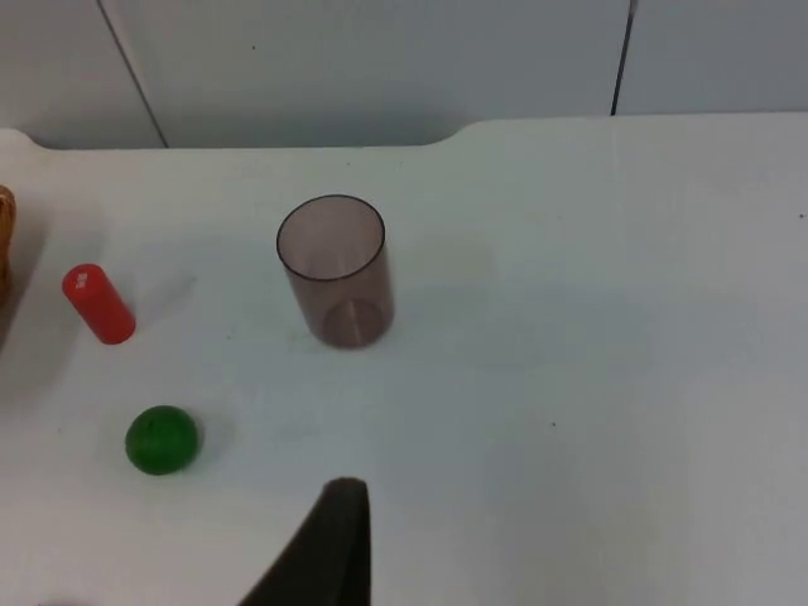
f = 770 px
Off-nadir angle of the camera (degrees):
37 deg
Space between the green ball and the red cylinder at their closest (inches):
3.6 in
